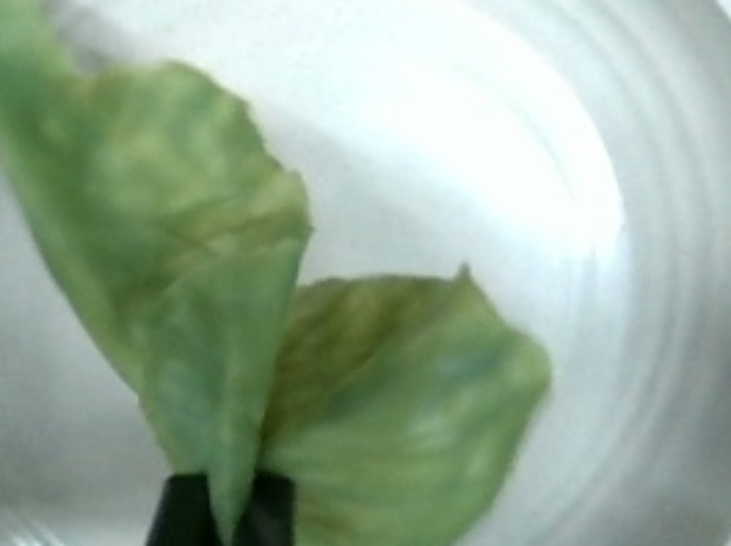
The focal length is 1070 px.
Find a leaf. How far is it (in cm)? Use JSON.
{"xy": [161, 210], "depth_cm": 16.9}
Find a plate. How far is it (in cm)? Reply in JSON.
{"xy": [511, 86], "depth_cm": 21.4}
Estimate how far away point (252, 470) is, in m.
0.150
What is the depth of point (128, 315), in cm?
16.8
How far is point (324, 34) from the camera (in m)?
0.207
